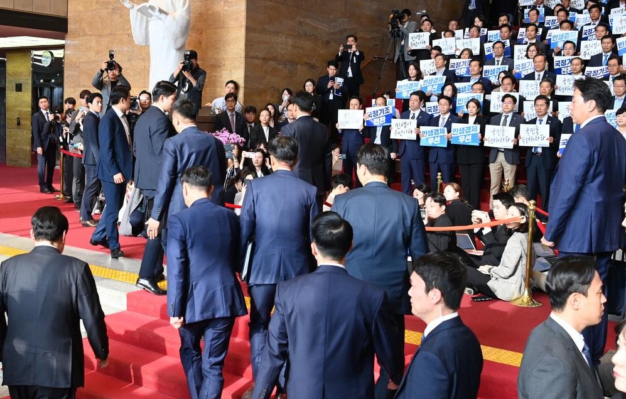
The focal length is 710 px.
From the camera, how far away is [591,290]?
8.58ft

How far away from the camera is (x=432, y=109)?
1114cm

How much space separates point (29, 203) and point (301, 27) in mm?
6119

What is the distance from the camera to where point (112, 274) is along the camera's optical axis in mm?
6902

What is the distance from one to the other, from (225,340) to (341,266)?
1381mm

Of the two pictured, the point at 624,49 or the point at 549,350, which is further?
the point at 624,49

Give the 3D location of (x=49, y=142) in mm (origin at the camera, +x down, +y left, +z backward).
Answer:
(-1029, 4757, -12893)

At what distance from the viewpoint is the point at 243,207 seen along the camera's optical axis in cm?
444

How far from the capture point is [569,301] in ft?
8.54

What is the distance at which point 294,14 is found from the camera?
45.6ft

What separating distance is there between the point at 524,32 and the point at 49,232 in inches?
439

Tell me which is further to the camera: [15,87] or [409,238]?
[15,87]

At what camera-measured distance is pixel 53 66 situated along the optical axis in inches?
734

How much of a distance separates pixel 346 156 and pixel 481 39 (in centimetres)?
392

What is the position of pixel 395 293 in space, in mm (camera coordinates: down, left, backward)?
(553, -486, -4178)

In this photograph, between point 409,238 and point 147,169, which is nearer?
point 409,238

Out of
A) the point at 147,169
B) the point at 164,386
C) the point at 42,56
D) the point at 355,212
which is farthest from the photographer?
the point at 42,56

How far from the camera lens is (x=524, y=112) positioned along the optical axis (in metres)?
10.2

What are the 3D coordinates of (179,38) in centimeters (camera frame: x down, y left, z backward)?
(-265, 220, -1180)

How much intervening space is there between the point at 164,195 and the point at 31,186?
9554 millimetres

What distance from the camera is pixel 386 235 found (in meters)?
4.12

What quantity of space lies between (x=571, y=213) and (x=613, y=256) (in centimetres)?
173

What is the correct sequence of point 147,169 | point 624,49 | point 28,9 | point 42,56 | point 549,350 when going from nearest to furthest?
1. point 549,350
2. point 147,169
3. point 624,49
4. point 28,9
5. point 42,56
